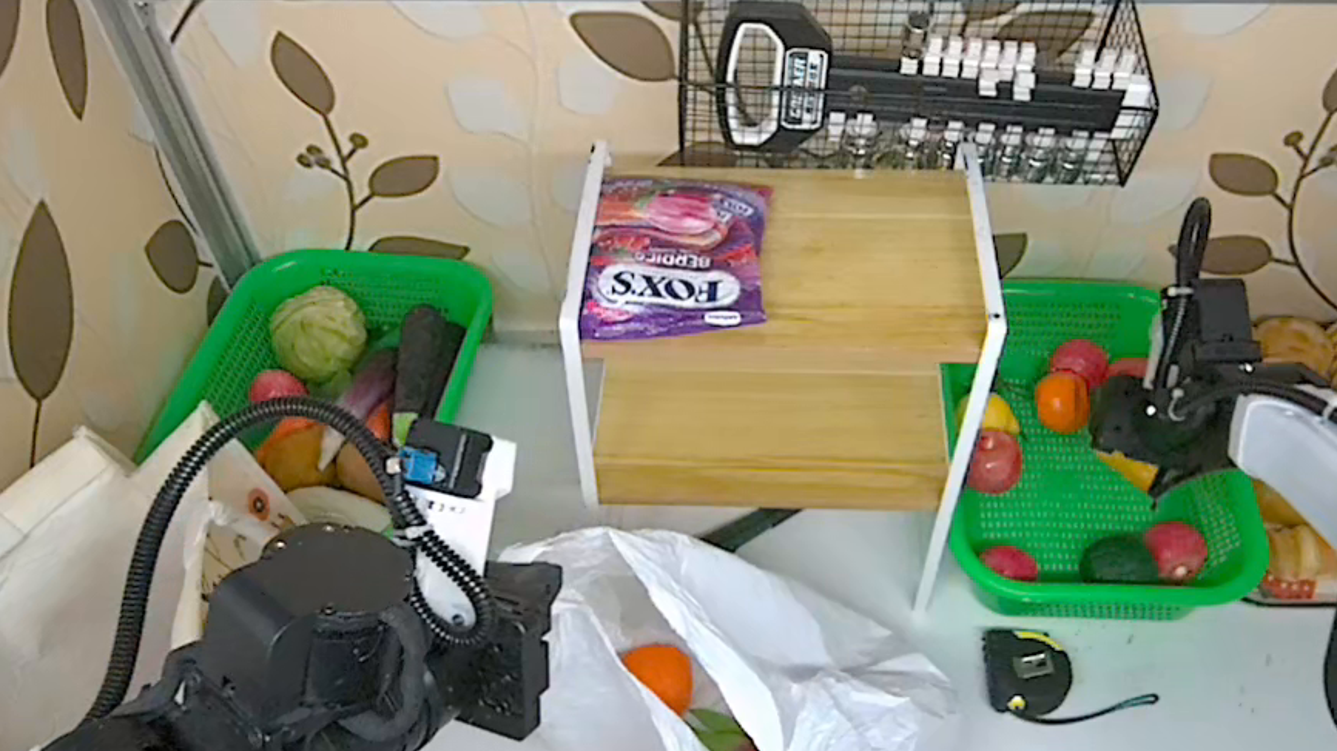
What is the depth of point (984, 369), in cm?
76.5
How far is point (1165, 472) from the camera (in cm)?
92.4
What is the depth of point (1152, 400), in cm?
82.0
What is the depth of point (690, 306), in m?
0.760
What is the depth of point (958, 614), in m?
1.009
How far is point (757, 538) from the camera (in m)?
1.065
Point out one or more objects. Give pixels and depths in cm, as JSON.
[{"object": "white wooden two-tier shelf", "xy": [728, 338], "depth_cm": 76.8}, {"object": "purple Fox's candy bag", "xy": [663, 253], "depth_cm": 78.8}]
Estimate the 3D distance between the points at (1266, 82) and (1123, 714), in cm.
57.9
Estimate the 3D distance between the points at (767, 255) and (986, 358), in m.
0.179
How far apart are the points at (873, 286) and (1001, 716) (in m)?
0.383
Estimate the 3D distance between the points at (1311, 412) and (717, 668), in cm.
40.3
